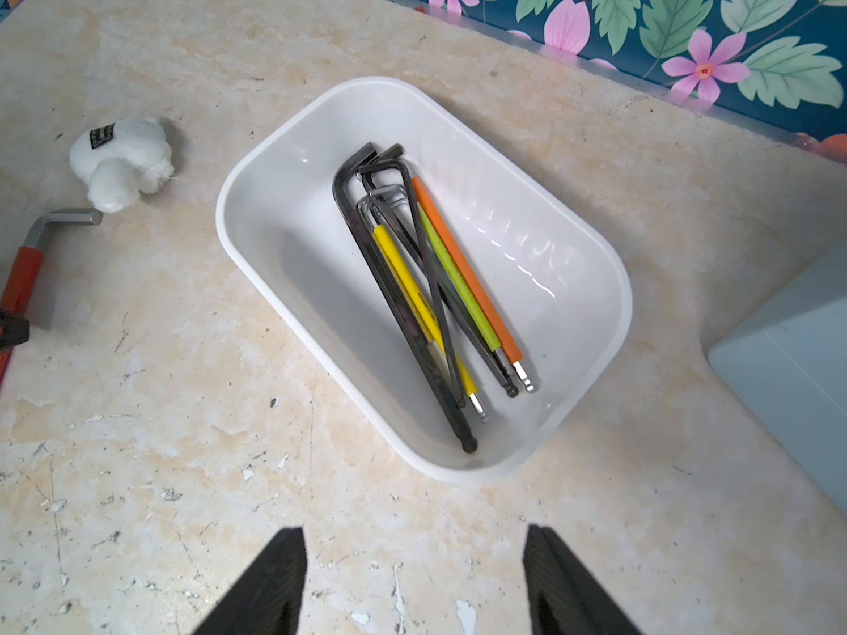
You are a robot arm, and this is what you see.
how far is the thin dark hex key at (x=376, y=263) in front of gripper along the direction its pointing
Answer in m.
About 0.213m.
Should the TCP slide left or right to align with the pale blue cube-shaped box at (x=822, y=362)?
Hmm, right.
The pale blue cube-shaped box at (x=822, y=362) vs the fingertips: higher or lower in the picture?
In the picture, the pale blue cube-shaped box at (x=822, y=362) appears higher than the fingertips.
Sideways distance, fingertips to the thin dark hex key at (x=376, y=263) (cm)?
Looks like 1.7cm left.
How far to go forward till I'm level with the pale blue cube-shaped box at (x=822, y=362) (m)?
The pale blue cube-shaped box at (x=822, y=362): 0.105m.
